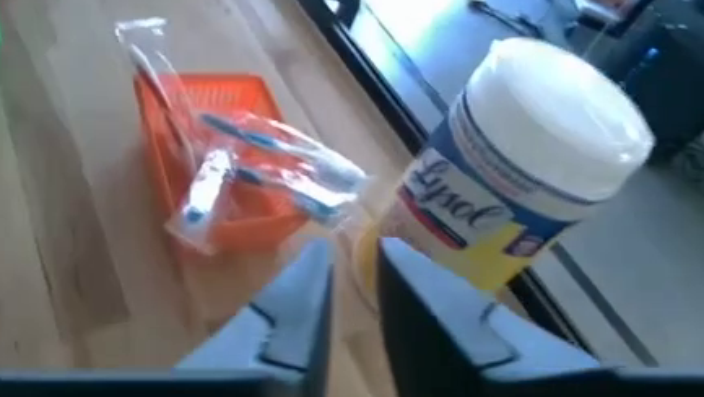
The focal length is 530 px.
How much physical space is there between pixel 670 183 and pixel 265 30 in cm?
283.2

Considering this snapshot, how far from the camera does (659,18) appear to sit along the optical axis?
113.12 inches

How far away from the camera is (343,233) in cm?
45.9

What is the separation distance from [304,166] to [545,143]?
0.584 ft

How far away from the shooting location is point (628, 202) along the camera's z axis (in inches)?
100.80

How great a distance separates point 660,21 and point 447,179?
3.118 m

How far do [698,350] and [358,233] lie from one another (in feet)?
6.938

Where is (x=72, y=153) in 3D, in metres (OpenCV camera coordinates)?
(-0.220, -0.035, 0.394)

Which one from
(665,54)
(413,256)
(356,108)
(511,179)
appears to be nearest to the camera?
(413,256)

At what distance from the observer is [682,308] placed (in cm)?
220.0

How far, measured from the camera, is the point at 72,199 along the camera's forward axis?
14.63 inches

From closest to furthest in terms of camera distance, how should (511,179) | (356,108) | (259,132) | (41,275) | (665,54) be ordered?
1. (511,179)
2. (41,275)
3. (259,132)
4. (356,108)
5. (665,54)

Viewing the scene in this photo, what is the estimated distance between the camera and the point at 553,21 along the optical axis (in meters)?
3.394

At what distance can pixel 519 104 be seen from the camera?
28.5 centimetres

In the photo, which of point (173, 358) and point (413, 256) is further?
point (173, 358)

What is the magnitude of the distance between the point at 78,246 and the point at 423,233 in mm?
235

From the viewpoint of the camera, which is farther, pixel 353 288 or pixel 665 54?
pixel 665 54

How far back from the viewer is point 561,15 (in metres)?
3.504

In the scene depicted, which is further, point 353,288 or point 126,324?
point 353,288

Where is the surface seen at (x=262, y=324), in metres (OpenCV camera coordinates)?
(-0.012, 0.016, 0.068)

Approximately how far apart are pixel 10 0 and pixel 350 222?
0.388 metres

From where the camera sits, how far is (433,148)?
33.9 cm

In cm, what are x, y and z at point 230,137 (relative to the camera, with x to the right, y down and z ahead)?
(-9.9, -4.9, 41.8)
